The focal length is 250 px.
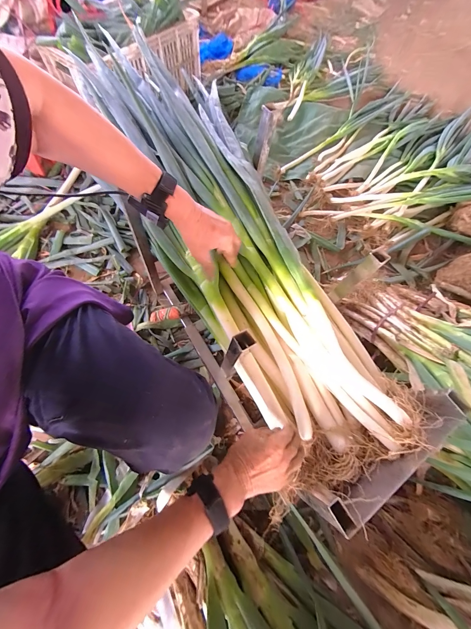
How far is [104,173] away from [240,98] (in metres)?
1.193

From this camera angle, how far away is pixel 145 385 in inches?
11.23

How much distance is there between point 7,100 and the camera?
0.664 feet

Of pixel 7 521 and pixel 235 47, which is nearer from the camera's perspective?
pixel 7 521

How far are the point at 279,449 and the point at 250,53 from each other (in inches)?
68.81

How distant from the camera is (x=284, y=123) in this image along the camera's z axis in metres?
1.117

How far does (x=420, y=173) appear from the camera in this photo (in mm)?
1009

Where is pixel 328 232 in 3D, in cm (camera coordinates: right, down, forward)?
(35.2, -31.9, 96.2)

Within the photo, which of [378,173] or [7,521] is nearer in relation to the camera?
[7,521]

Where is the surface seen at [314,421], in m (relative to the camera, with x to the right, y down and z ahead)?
(0.145, 0.197, 0.487)

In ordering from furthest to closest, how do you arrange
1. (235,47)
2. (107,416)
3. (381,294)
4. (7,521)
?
1. (235,47)
2. (381,294)
3. (7,521)
4. (107,416)

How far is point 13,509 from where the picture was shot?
0.324 metres

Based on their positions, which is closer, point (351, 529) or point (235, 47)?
point (351, 529)

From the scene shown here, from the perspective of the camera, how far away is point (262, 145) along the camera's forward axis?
538 mm

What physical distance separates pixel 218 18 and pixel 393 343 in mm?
2098

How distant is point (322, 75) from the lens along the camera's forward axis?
1.261 metres

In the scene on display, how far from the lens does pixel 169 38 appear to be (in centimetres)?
84.6

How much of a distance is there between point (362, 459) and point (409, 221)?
881 mm

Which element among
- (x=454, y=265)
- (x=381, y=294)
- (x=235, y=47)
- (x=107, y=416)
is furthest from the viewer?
(x=235, y=47)

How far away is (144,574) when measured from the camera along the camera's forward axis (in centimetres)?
24.8

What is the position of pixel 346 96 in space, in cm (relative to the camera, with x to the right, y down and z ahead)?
(55.5, -111.0, 123.2)

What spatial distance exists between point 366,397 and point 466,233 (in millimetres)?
859

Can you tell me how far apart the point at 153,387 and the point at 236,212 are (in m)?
0.369
